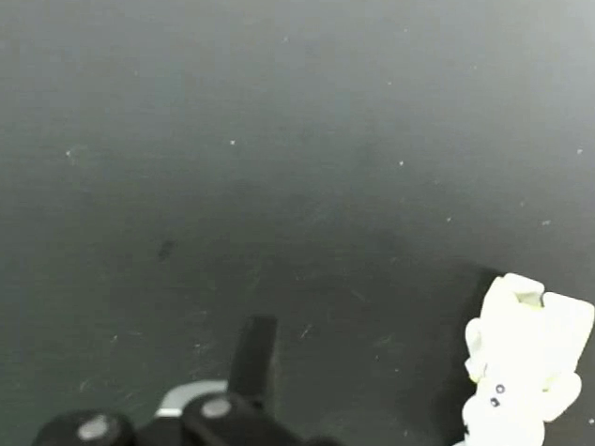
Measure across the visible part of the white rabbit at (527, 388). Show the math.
Actual span ≈ 4.2 cm
Edges: (469, 376), (576, 398)
Apparent span = √((576 - 469)² + (398 - 376)²) = 109 px
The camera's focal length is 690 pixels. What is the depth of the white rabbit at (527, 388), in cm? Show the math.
Depth = focal length × actual span / apparent span = 690 × 4.2 / 109 = 26.6 cm
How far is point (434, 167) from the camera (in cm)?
26.3
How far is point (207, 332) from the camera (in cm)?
29.0
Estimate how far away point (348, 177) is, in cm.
26.6
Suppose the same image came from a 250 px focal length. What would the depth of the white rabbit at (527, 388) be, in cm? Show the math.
Depth = focal length × actual span / apparent span = 250 × 4.2 / 109 = 9.6 cm
